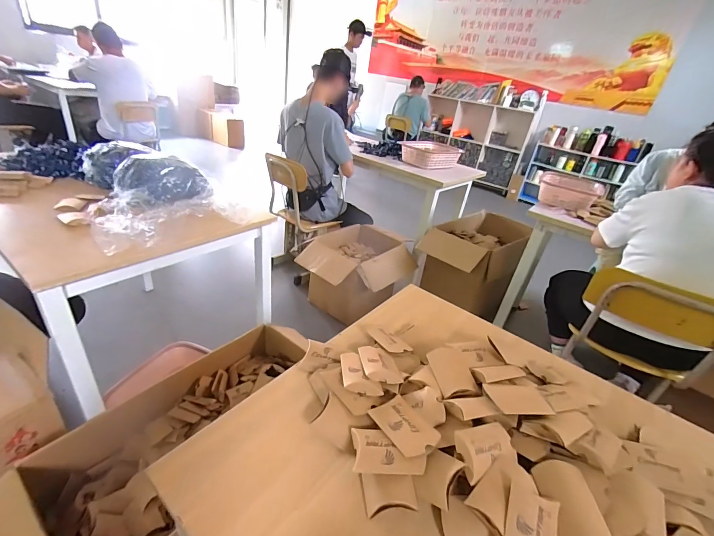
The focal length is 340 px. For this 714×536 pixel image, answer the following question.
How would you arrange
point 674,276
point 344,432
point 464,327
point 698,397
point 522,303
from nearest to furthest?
point 344,432, point 464,327, point 674,276, point 698,397, point 522,303

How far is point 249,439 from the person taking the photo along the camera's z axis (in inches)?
16.54

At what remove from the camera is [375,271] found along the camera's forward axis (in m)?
1.65

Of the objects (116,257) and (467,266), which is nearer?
(116,257)

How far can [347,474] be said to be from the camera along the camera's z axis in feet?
1.30

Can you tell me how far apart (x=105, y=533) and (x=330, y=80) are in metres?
1.84

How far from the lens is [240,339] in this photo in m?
1.16

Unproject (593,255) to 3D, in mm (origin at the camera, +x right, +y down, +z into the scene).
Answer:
(1300, -66, 1851)

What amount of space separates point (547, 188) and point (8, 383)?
1942 mm

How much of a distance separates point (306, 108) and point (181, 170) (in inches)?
37.13

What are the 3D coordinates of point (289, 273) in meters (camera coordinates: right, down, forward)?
(-0.459, 0.040, 2.271)

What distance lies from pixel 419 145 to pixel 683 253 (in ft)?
4.67

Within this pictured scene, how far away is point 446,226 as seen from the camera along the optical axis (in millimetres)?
2151

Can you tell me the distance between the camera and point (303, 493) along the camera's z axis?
378 mm

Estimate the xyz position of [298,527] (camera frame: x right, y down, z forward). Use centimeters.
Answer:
(-6.2, 27.1, 35.2)

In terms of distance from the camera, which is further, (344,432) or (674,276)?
(674,276)

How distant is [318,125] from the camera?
1.74 meters

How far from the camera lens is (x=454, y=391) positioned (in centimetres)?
48.1

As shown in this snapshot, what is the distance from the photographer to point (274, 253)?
219.9 cm

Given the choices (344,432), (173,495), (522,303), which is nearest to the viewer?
(173,495)

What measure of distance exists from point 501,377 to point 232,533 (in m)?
0.40

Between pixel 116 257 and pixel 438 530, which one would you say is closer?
pixel 438 530

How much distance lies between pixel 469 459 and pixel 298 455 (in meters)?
0.20
